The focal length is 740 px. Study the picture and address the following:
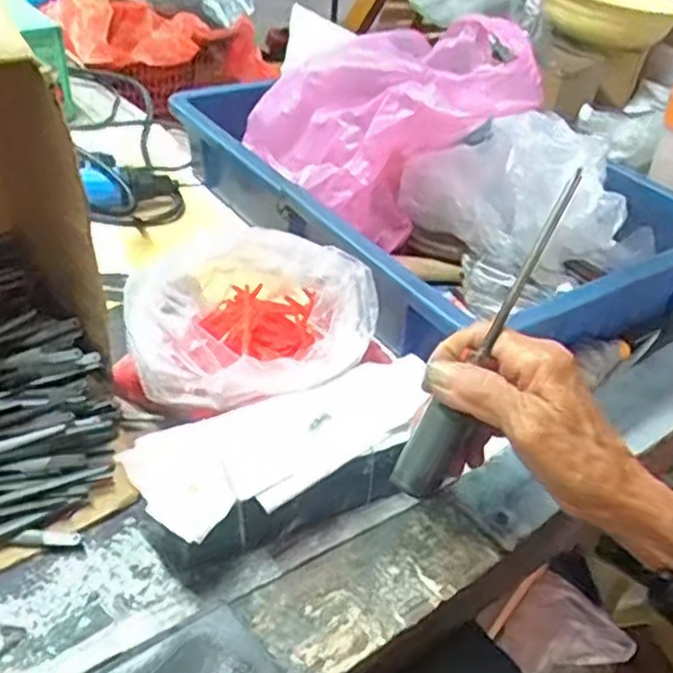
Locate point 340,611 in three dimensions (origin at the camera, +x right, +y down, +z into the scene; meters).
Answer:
(0.002, 0.137, 0.364)

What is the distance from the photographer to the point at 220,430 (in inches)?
15.39

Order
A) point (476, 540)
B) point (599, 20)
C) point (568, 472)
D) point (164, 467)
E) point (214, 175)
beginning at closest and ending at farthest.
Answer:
point (568, 472)
point (164, 467)
point (476, 540)
point (214, 175)
point (599, 20)

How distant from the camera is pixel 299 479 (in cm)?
36.9

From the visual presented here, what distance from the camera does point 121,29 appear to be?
3.286 ft

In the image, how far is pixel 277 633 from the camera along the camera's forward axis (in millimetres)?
351

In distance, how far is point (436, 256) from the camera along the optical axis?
0.60 meters

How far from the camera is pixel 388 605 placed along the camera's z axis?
37.0cm

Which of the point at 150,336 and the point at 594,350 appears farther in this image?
the point at 594,350

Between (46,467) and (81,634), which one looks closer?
(81,634)

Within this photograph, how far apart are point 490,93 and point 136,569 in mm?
358

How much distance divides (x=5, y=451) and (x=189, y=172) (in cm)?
40.7

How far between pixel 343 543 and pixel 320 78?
1.222 feet

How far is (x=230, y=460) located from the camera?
37.6 cm

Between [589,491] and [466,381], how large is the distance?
0.07m

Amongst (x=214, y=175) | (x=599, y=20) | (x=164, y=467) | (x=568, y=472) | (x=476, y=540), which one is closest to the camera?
(x=568, y=472)

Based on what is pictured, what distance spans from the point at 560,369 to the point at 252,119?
41.0cm

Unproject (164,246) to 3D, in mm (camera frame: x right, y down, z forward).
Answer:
(-145, -76, 622)

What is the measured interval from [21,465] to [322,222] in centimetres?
26.2

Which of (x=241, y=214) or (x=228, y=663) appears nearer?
(x=228, y=663)

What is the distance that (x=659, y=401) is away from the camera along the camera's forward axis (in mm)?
512

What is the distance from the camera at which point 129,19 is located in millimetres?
990

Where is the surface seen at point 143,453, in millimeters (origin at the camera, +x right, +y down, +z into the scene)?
(-98, 60, 373)
